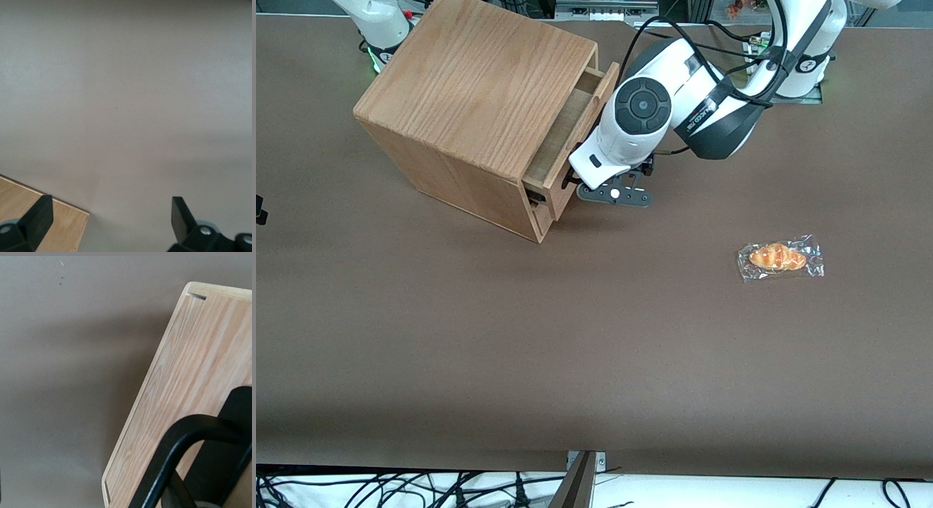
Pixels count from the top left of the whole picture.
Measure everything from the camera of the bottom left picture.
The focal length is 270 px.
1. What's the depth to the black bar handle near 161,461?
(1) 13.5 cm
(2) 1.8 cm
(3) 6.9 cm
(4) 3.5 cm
(1)
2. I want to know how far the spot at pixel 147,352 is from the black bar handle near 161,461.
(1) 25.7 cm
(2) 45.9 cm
(1)
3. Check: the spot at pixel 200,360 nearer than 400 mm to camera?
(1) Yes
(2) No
(1)
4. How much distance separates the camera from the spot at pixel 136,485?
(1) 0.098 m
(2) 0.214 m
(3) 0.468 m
(2)
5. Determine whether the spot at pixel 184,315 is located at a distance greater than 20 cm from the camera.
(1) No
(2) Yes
(2)
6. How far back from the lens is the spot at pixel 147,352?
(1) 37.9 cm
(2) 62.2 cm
(1)
